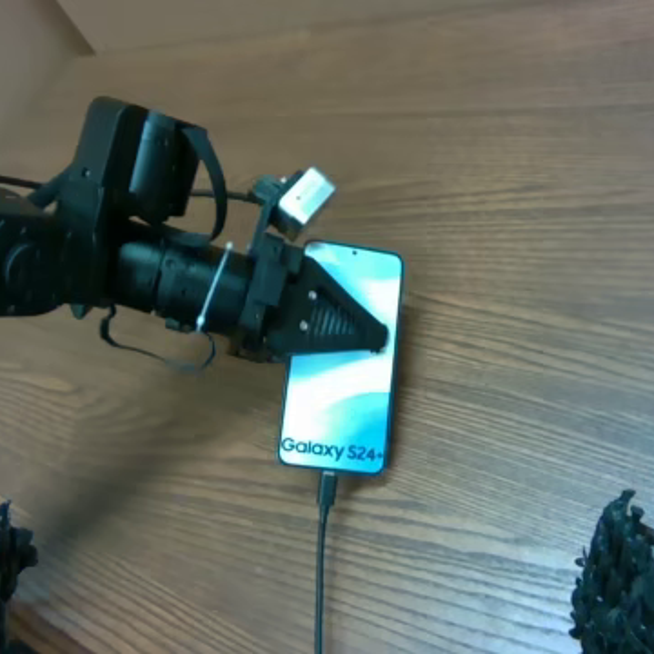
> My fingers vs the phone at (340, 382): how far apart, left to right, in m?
For the phone at (340, 382): 0.022 m right.
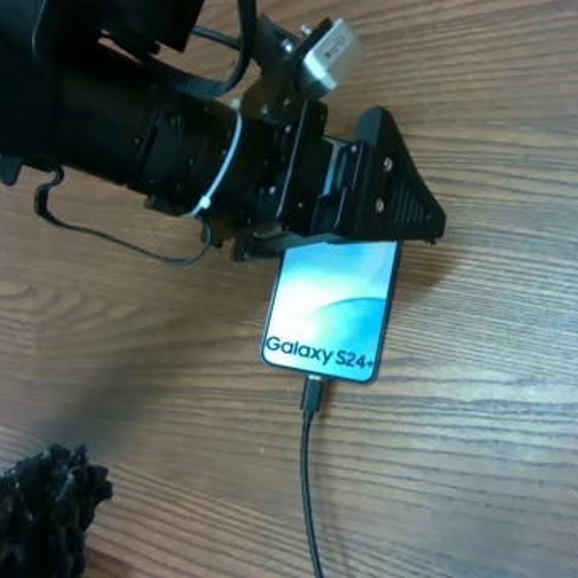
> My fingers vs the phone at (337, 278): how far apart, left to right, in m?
For the phone at (337, 278): 0.009 m left.
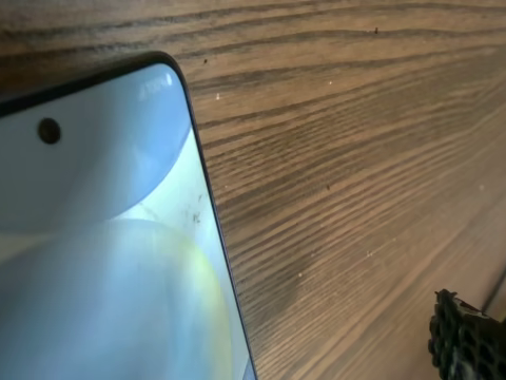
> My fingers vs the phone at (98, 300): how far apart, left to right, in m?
For the phone at (98, 300): 0.044 m left.
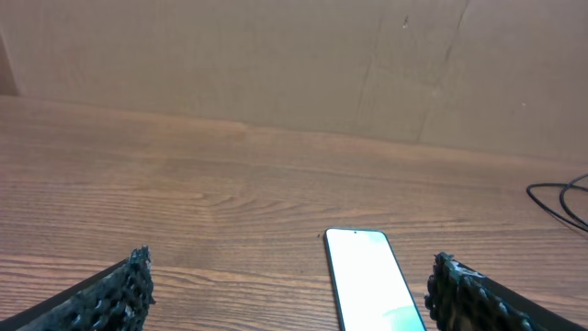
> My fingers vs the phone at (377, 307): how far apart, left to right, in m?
For the phone at (377, 307): 0.077 m right.
